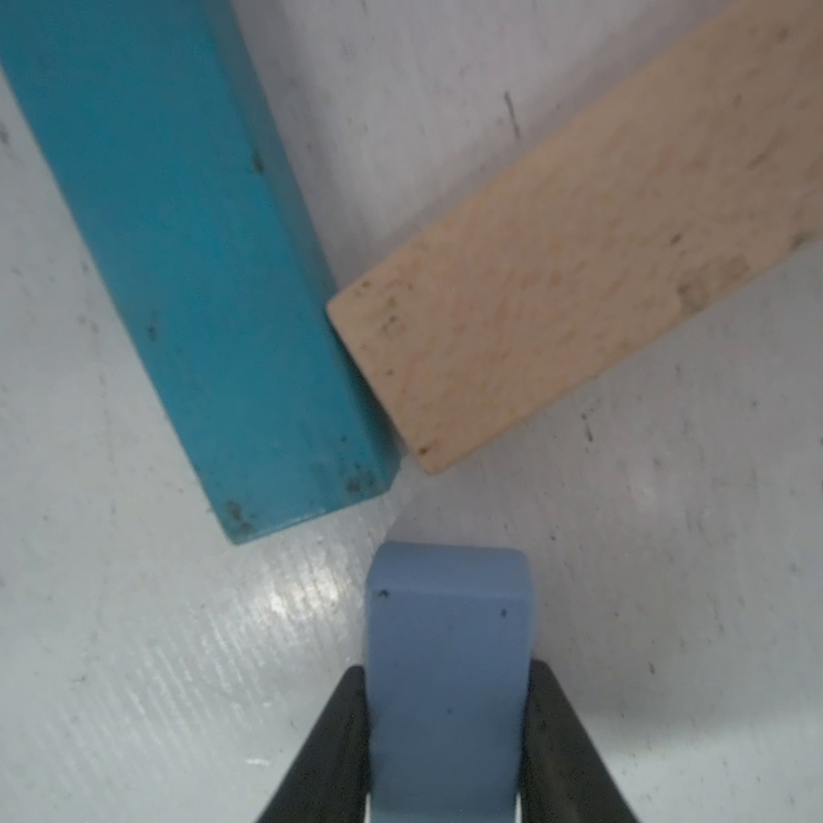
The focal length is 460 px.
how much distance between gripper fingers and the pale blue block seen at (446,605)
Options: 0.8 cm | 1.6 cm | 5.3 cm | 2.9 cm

2.9 cm

